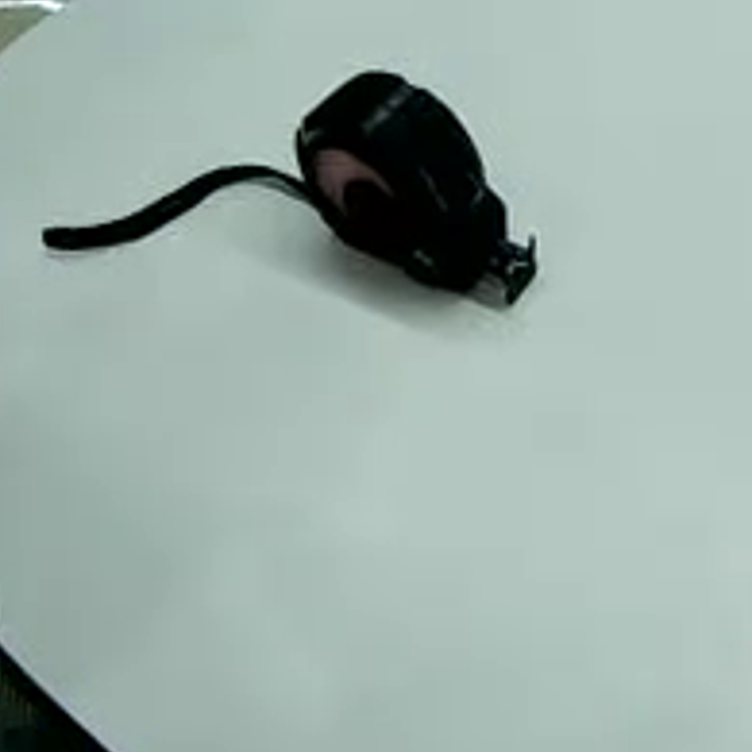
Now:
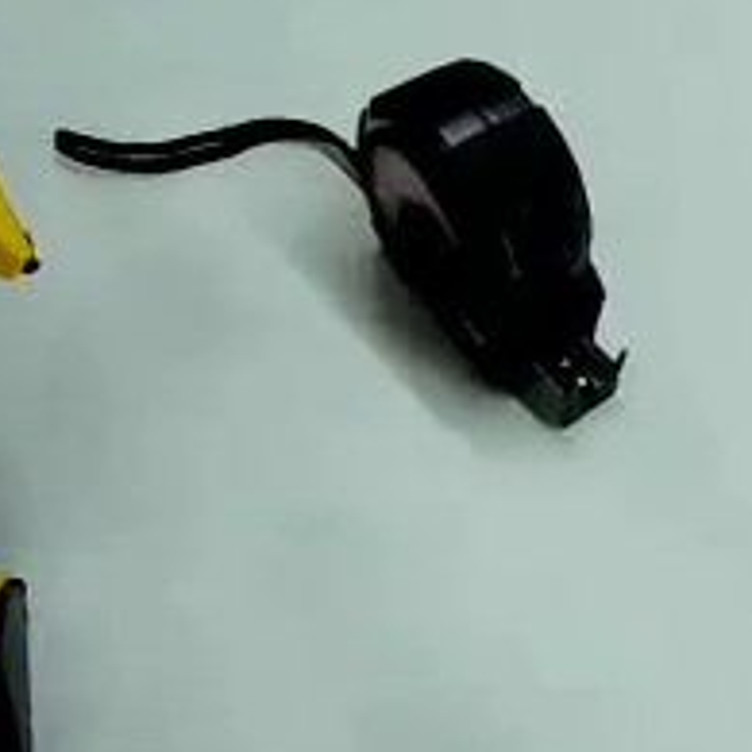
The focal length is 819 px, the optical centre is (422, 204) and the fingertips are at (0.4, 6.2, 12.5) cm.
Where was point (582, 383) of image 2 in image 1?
[511, 270]
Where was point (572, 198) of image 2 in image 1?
[463, 141]
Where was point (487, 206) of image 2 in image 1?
[410, 163]
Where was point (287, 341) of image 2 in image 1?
[282, 318]
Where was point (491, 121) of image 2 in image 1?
[393, 106]
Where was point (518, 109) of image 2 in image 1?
[408, 93]
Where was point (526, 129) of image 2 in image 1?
[418, 103]
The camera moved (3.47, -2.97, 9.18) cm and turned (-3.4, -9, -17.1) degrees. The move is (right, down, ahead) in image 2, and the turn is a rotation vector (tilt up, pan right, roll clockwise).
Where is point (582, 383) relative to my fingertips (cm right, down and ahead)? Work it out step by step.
Same point in image 1: (511, 270)
Lens distortion: small
With the camera's turn undone = (511, 270) rotated by (3.4, 9, 17.1) degrees = (625, 266)
Disparity in y = 266 - 383 = -117 px
Pixels from centre = 266 - 204 = 62 px
Depth = (focal length × move down - pixels from centre × move ahead) / disparity = (819 × (-2.97) - 62 × 9.18) / (-117) = (-2432.43 - 569.16) / (-117) = -3001.59 / (-117) = 25.7 cm
Right of the camera ≈ 5.1 cm
Down from the camera ≈ 5.8 cm
Offset = (right, down, depth) - fingertips = (5.1, 5.8, 25.7) - (0.4, 6.2, 12.5) = (4.7, -0.4, 13.2) cm
Between the fingers? no
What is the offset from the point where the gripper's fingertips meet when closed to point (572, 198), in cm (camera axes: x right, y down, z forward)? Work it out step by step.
Same point in image 1: (463, 141)
Lens distortion: small
With the camera's turn undone = (463, 141) rotated by (3.4, 9, 17.1) degrees = (618, 125)
Disparity in y = 125 - 198 = -73 px
Pixels from centre = 125 - 204 = -79 px
Depth = (focal length × move down - pixels from centre × move ahead) / disparity = (819 × (-2.97) - (-79) × 9.18) / (-73) = (-2432.43 - (-725.22)) / (-73) = -1707.21 / (-73) = 23.4 cm
Right of the camera = (x - centre x) × depth / focal length = (572 - 422) × 23.4 / 819 = 4.3 cm
Down from the camera = (y - centre y) × depth / focal length = (198 - 204) × 23.4 / 819 = -0.2 cm
Offset = (right, down, depth) - fingertips = (4.3, -0.2, 23.4) - (0.4, 6.2, 12.5) = (3.9, -6.4, 10.9) cm
Between the fingers? no
